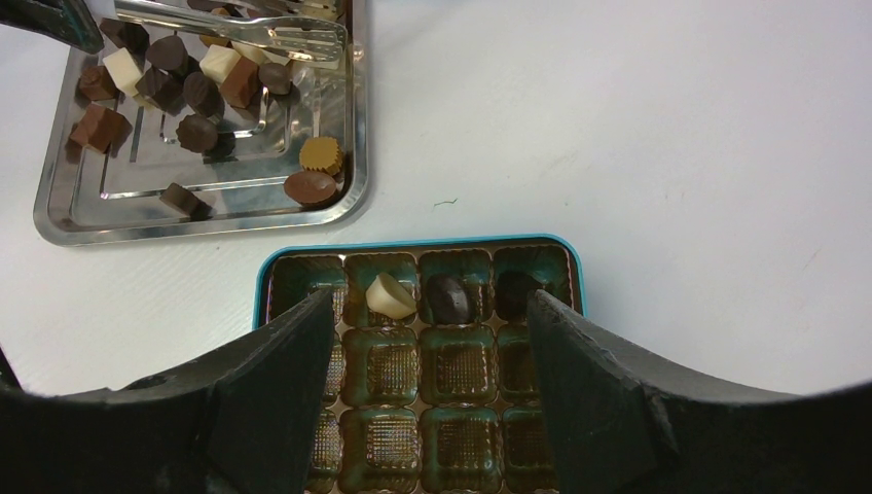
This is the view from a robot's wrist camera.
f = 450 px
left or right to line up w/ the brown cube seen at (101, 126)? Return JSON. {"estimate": "left"}
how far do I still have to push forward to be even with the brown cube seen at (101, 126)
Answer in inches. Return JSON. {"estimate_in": 8}
